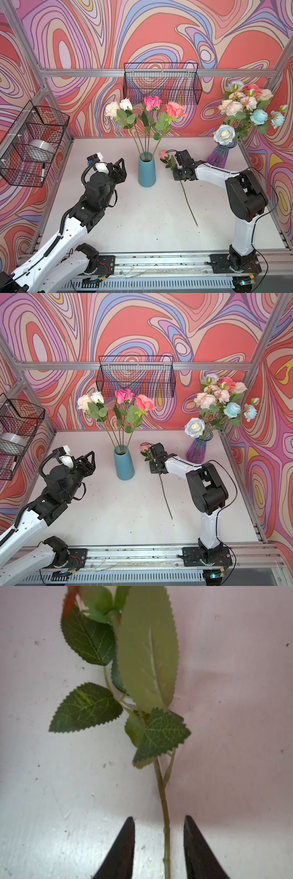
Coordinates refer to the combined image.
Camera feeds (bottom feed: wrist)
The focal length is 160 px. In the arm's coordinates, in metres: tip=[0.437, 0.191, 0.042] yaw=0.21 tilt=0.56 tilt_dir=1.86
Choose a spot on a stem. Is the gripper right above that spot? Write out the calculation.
Stem: pixel (164, 801)
Where the gripper would land: (156, 808)
Error right in the image ~ 0.006 m
Error up in the image ~ 0.004 m
Image right, in the arm's axes = (cos(yaw), sin(yaw)) = (cos(0.21), sin(0.21)) = (0.978, 0.208)
Image up, in the arm's axes = (-sin(yaw), cos(yaw)) = (-0.208, 0.978)
Move = error right * image right + error up * image up = 0.006 * (0.978, 0.208) + 0.004 * (-0.208, 0.978) = (0.005, 0.005) m
New position = tip + move = (0.437, 0.191) + (0.005, 0.005) = (0.442, 0.196) m
Distance to move = sqrt(0.005**2 + 0.005**2) = 0.007 m
Lined up (within 0.02 m)? 0.007 < 0.02, so yes
